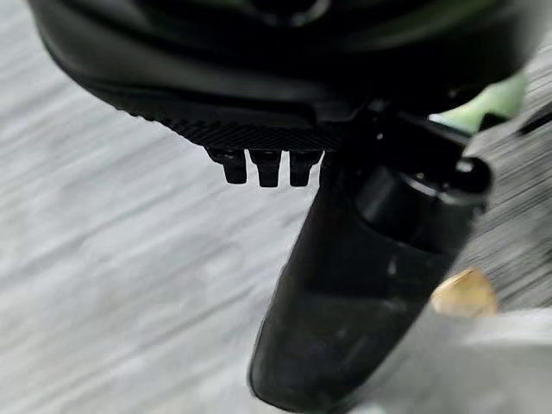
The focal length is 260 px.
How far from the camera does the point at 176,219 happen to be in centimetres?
60.4

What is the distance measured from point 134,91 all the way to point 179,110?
0.41 inches

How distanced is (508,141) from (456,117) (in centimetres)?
84.4

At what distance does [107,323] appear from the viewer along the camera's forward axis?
55.6 centimetres

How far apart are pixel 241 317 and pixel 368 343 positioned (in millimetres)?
544

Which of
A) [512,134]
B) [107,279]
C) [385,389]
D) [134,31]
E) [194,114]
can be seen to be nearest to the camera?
[134,31]

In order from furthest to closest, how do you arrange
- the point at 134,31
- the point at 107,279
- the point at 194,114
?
the point at 107,279 > the point at 194,114 > the point at 134,31

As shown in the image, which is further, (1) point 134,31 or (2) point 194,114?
(2) point 194,114

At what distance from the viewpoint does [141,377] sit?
21.29 inches

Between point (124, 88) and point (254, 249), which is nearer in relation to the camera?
point (124, 88)

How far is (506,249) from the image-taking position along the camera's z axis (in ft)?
2.11

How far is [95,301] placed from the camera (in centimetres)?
56.2

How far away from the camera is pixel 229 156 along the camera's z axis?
117 millimetres

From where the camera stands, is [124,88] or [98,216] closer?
[124,88]

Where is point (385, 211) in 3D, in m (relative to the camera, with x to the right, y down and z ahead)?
(0.022, -0.001, 0.060)

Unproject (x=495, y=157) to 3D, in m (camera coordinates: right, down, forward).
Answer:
(0.534, -0.156, 0.683)

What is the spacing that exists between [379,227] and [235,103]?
4.6 cm

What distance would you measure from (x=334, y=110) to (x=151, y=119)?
0.05 meters

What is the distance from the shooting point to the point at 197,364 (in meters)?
0.55

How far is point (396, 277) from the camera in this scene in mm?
66

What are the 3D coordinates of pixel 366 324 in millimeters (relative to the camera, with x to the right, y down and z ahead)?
(22, 30, 74)

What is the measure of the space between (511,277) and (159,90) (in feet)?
2.69

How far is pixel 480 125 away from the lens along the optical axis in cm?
6.6
